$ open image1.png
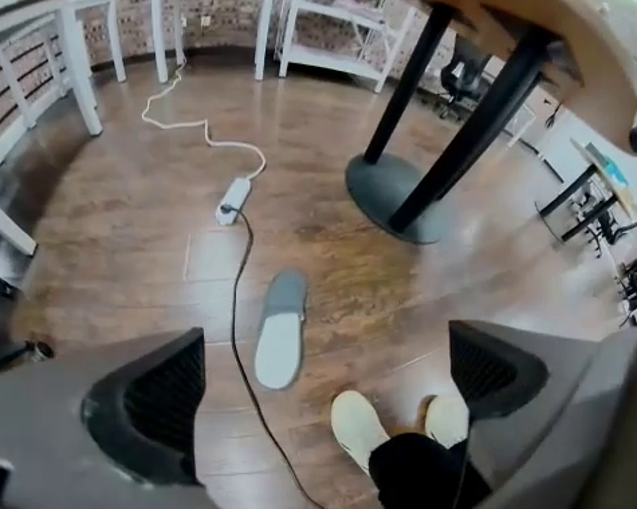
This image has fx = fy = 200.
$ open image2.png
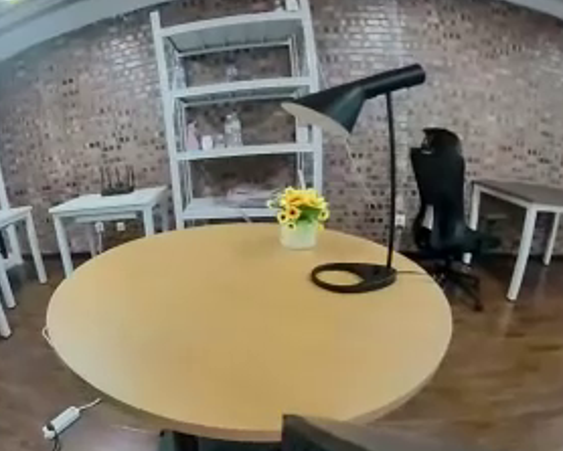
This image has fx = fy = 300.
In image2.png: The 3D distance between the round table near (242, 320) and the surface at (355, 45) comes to 3.356m.
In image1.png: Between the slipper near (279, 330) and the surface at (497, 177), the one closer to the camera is the slipper near (279, 330).
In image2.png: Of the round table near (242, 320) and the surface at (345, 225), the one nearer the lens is the round table near (242, 320).
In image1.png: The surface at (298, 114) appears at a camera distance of 1.175m.
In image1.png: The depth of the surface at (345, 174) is 0.981m.
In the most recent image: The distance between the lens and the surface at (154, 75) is 2.941m.
